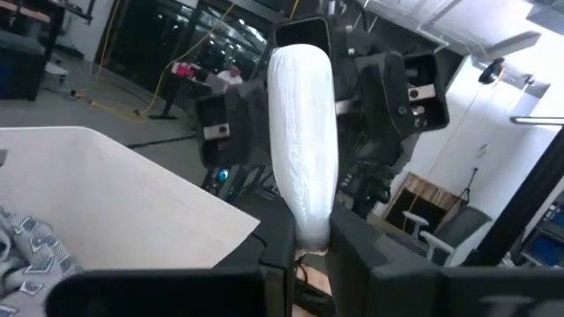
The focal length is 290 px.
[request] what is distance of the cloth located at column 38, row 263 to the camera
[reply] It's roughly 27 centimetres from the lens.
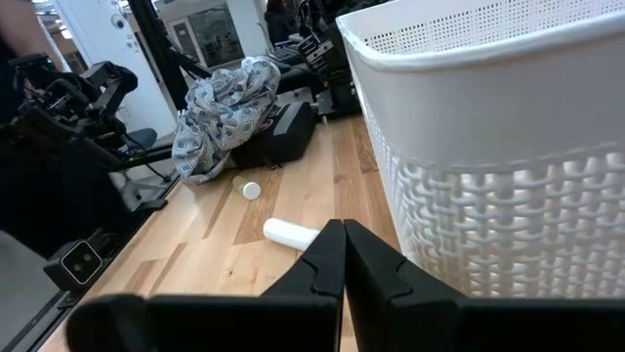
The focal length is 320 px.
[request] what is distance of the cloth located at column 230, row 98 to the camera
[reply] It's roughly 55 centimetres from the lens.
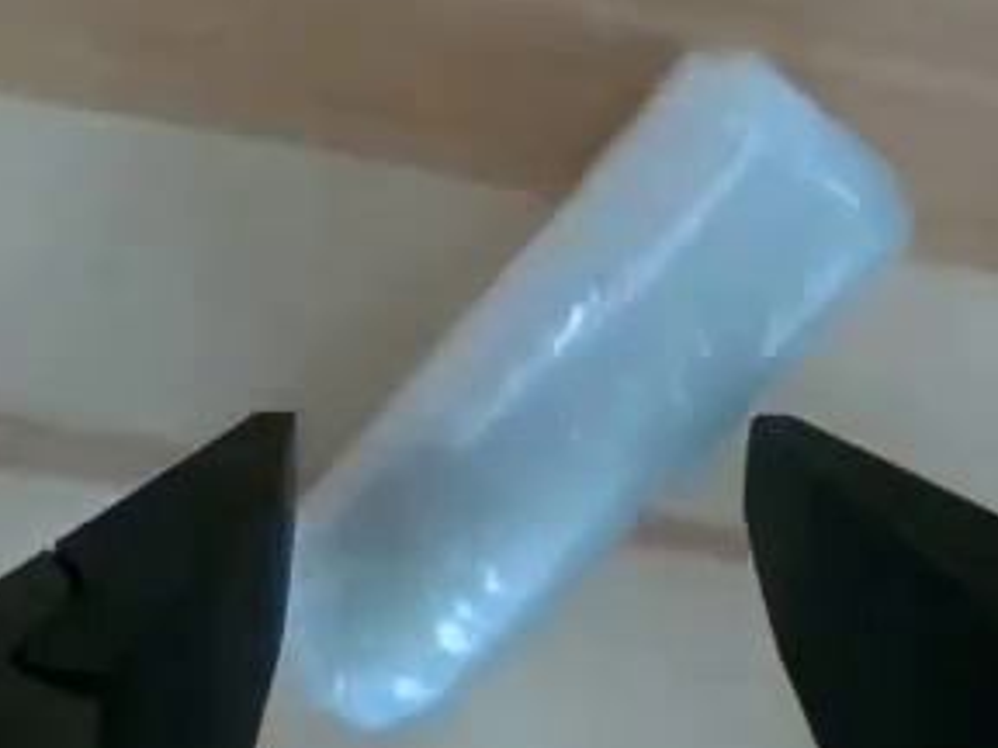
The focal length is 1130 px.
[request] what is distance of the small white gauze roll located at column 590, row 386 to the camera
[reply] It's roughly 12 centimetres from the lens.
